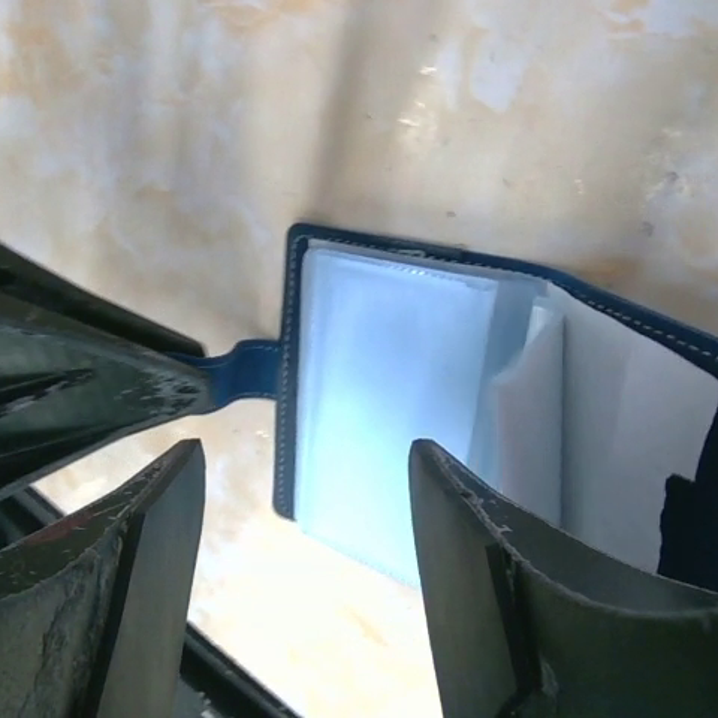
After a top-bottom mirror of this image, would the part of the card holder near column 651, row 434 sit in the right or left half? Return JSON.
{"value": "right"}
If every pixel's y were replaced by height minus y, which side would the card holder near column 651, row 434 land on, left or right? Return JSON.
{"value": "right"}
